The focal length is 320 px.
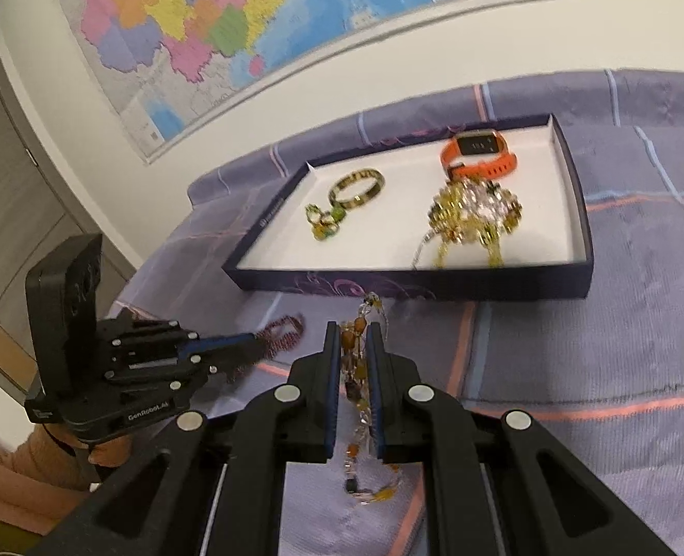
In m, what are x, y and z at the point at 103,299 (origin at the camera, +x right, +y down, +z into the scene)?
(-1.135, 0.130, 1.195)

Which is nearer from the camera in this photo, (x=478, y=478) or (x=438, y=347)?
(x=478, y=478)

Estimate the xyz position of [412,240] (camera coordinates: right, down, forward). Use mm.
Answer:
(55, -29, 241)

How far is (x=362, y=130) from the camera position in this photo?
39.9 centimetres

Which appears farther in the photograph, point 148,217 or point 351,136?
point 148,217

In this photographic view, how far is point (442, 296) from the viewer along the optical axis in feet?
0.613

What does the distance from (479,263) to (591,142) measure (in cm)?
18.3

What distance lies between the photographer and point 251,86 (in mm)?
428

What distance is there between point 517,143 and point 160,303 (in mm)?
467

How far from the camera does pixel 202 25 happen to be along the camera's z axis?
13.78 inches

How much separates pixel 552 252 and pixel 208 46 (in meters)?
0.552

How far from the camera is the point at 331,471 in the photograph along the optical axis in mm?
148

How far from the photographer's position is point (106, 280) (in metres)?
1.207

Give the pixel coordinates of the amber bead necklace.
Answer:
[361,415]

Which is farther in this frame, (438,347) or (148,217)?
(148,217)

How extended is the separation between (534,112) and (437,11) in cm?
16.2

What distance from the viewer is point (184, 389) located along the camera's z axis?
0.537 ft

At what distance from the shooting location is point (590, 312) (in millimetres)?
133
